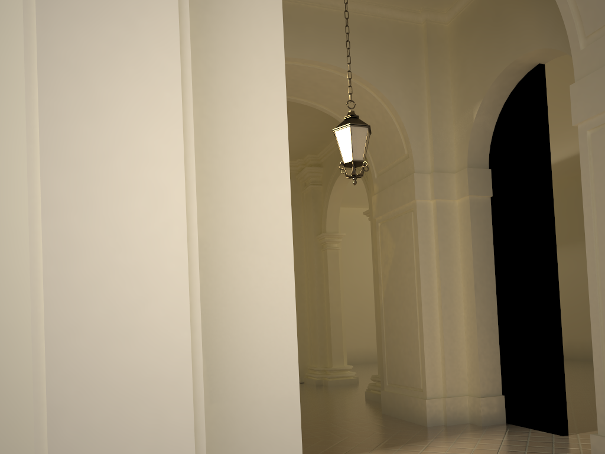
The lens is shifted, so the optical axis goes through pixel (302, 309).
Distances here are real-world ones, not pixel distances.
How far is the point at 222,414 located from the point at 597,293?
426 cm

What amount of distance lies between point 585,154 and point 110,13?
4806mm

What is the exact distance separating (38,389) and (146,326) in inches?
18.3

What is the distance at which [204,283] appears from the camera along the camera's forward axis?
2584 mm

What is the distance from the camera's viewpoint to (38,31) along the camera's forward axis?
6.64 feet

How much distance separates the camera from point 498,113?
7963mm

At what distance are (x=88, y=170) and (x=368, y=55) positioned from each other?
7.17 m

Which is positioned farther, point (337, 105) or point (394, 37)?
point (337, 105)

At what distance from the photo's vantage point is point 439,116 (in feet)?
27.3

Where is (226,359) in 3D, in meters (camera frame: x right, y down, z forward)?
(-0.38, 0.25, 2.60)

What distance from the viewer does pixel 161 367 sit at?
211cm

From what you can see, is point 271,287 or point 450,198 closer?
point 271,287

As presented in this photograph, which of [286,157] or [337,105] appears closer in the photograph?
[286,157]

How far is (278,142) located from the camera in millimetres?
2748

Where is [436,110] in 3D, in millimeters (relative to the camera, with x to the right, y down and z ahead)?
(2162, -3195, 8321)

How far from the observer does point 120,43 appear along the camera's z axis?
2124mm

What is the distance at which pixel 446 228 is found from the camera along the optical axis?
27.1 feet

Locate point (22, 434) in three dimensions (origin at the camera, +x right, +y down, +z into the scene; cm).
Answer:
(-191, 85, 353)

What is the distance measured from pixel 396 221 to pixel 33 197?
7.40m

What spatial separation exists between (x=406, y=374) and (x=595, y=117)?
4803mm

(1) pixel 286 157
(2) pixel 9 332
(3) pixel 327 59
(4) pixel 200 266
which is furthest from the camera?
(3) pixel 327 59

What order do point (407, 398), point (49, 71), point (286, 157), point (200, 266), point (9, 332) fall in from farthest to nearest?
point (407, 398), point (9, 332), point (286, 157), point (200, 266), point (49, 71)

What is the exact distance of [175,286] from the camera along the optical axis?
7.05ft
